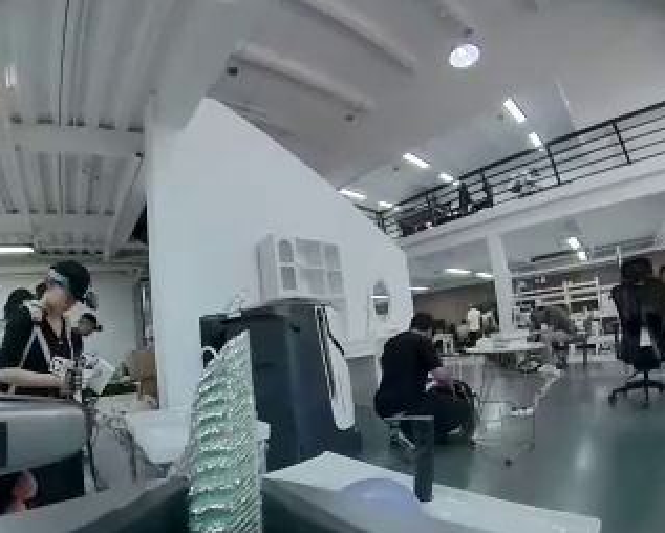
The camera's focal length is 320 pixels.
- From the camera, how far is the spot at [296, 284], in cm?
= 315.0
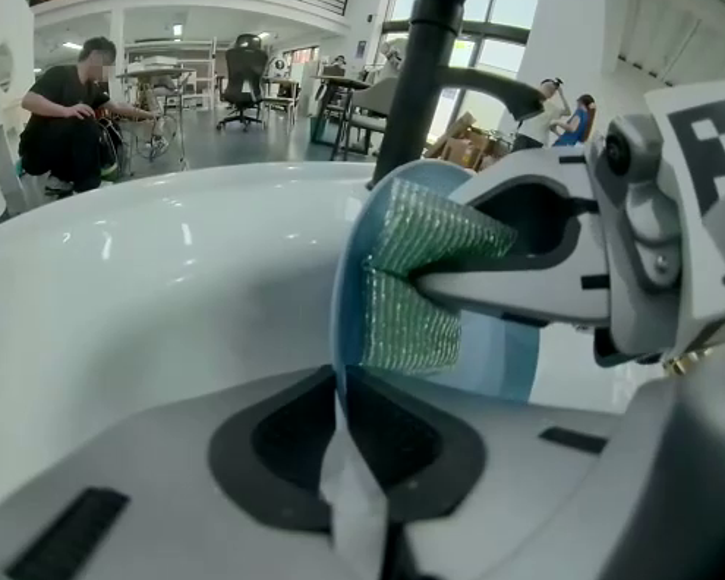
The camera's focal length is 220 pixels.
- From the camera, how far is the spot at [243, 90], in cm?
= 167.5
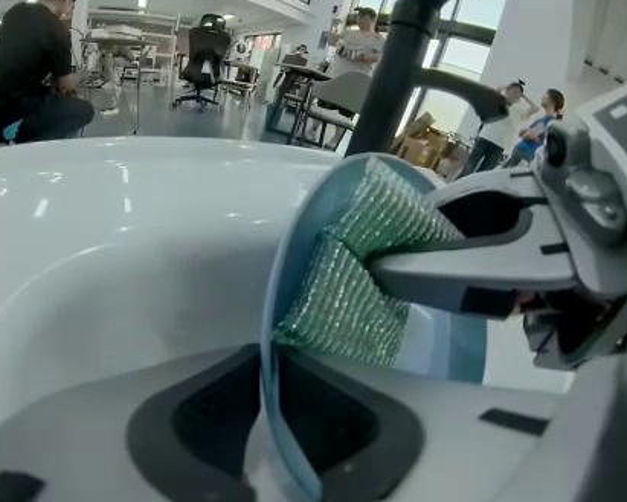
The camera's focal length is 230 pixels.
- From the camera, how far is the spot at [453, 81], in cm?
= 14.3
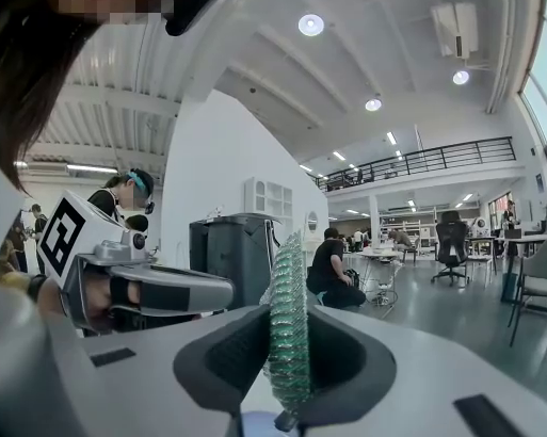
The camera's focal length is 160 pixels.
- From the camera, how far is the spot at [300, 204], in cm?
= 363.2
